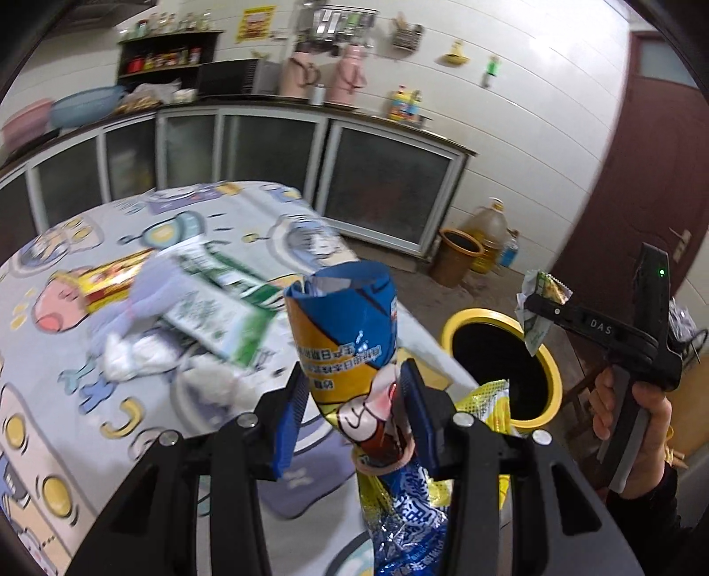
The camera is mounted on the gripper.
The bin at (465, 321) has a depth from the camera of 500 mm.
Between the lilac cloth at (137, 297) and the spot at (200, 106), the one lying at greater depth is the spot at (200, 106).
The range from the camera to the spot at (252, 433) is 70 mm.
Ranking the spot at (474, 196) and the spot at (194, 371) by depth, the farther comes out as the spot at (474, 196).
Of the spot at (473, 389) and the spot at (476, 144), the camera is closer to the spot at (473, 389).
